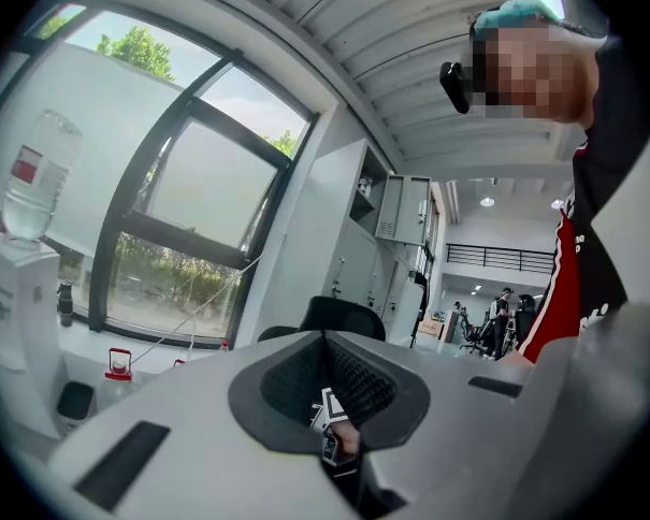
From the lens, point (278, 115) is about 113 centimeters away.
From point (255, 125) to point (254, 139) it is 20 centimeters.
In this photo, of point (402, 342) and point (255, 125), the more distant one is point (402, 342).
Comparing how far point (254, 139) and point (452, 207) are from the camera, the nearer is point (254, 139).
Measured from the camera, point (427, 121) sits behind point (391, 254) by 24 centimeters.
